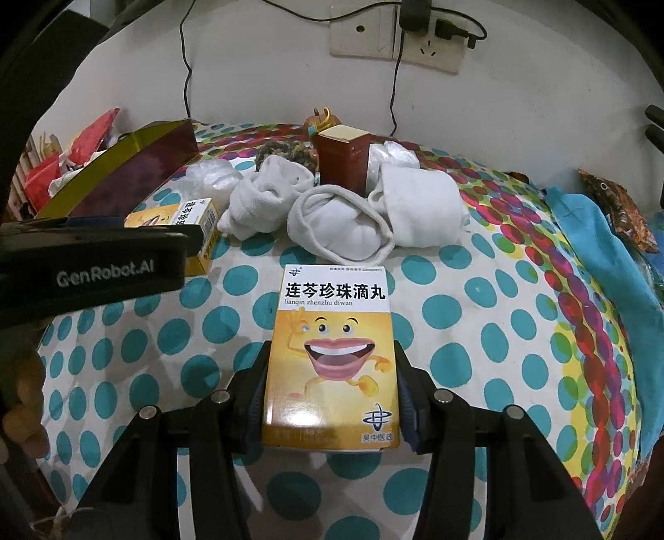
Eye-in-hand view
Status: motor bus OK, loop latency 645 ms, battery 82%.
### Find the distance between pixel (309, 336) and the camera. In centimeters, please.
about 10.2 centimetres

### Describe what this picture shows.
A black gripper is at a yellow box with a cartoon smiling mouth on it, above a polka-dot cloth where white rolled fabric items, a dark red box and another yellow box also sit near a white wall with power outlets.

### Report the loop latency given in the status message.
The loop latency is 645 ms.

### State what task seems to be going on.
Picking up or placing a box

### Can you tell how far pixel (333, 168) is from the camera in centimeters?
about 17.7 centimetres

### Can you tell how much farther the camera is from pixel (240, 126) than from the yellow medicine box seen at (332, 353) in centimeters?
about 25.4 centimetres

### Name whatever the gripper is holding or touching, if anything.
A yellow box with a cartoon mouth

